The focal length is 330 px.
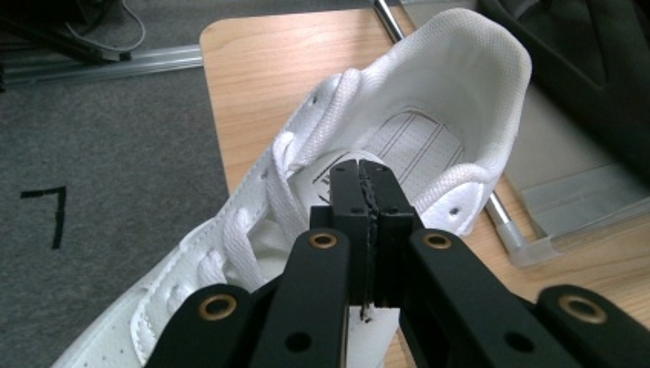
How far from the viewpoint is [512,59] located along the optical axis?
5.21 inches

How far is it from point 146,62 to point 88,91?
19.1cm

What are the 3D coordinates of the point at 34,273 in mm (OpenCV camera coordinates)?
(-663, 204, 753)

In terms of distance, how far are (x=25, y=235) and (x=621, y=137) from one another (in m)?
1.088

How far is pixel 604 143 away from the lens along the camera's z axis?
249mm

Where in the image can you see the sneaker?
(428, 144)

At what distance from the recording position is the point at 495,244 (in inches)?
8.24

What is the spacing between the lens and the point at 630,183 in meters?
0.240

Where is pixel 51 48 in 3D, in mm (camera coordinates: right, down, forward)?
(-804, -399, 969)

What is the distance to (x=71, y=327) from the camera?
717mm

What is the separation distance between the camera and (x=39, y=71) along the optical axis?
989mm

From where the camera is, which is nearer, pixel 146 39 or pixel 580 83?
pixel 580 83

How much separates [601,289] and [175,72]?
1151 mm

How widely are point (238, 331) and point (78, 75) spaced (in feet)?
4.105

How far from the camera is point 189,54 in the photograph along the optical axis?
1090 mm

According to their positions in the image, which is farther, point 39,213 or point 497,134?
point 39,213

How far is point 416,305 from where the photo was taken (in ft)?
0.245

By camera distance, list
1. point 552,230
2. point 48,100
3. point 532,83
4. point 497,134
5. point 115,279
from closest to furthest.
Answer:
1. point 497,134
2. point 552,230
3. point 532,83
4. point 115,279
5. point 48,100
